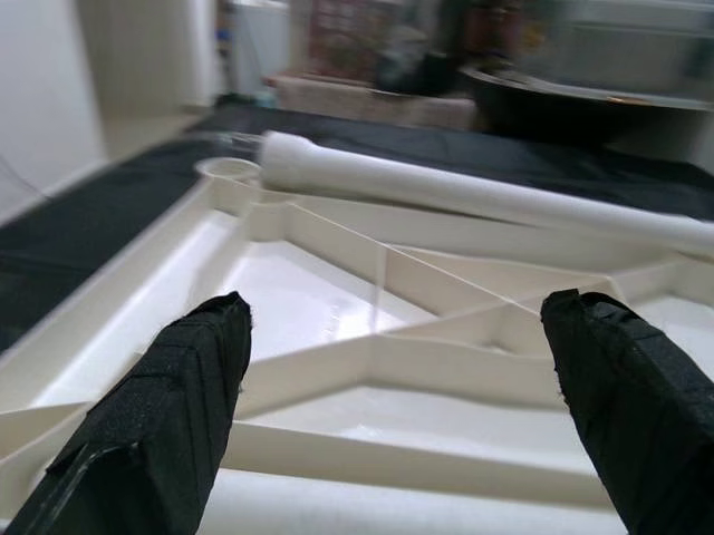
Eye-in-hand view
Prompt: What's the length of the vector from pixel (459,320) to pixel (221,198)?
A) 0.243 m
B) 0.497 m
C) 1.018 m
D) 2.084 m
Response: A)

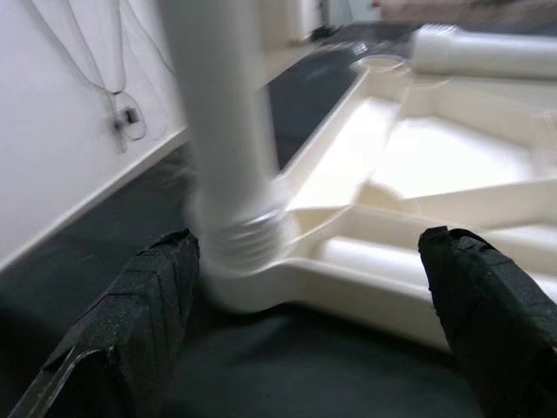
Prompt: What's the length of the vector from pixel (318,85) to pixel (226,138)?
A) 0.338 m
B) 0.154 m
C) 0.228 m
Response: A)

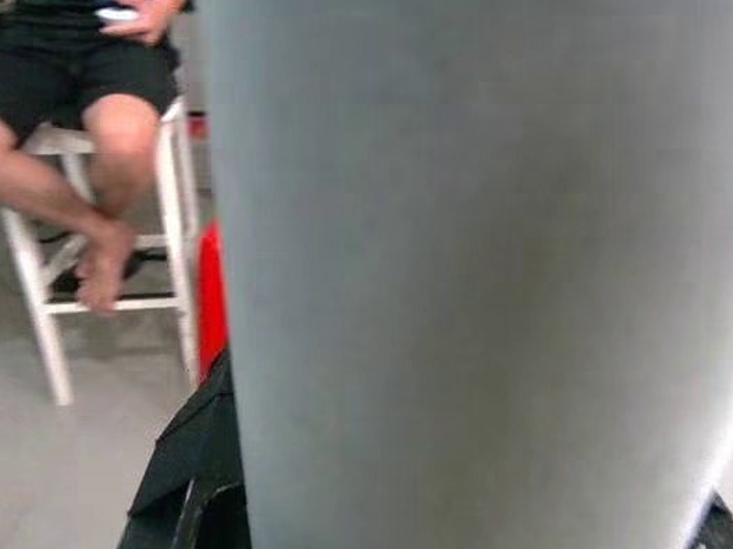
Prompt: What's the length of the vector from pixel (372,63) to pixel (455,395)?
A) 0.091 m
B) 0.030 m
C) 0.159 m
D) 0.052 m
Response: B)

